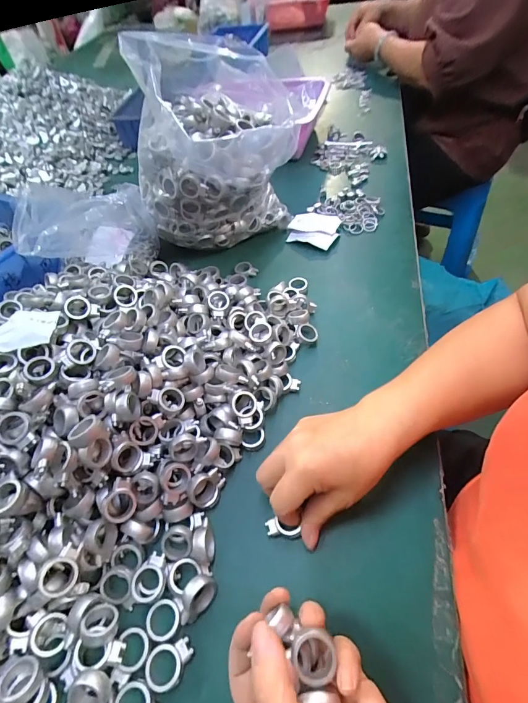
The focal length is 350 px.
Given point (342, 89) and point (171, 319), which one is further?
point (342, 89)

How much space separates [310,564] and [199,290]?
12.49 inches

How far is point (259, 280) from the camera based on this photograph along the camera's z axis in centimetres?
51.2

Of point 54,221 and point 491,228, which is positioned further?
point 491,228

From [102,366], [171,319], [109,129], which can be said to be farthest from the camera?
[109,129]

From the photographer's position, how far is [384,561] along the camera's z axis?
11.23 inches

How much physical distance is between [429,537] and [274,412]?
17.3cm

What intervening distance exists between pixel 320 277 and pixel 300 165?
0.276 m

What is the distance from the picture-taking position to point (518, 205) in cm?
155.9

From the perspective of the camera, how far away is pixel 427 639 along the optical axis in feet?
0.827

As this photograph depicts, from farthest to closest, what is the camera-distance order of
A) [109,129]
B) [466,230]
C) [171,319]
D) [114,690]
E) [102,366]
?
[466,230] → [109,129] → [171,319] → [102,366] → [114,690]

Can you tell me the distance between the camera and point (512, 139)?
0.820 metres

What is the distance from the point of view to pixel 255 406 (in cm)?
35.6

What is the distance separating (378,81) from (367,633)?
0.917 metres

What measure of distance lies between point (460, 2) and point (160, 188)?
602 mm

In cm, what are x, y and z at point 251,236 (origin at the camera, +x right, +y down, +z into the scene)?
(-1.9, -17.8, 55.1)

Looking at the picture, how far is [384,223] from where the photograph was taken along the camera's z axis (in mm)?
533

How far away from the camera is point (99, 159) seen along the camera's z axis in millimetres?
799

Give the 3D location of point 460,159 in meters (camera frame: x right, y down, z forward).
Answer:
(0.476, -0.464, 0.857)

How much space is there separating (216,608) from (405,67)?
3.010ft

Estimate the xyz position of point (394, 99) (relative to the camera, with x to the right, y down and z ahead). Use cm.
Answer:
(26.7, -51.4, 72.3)

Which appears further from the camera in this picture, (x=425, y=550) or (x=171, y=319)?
(x=171, y=319)

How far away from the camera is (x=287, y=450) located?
0.940ft
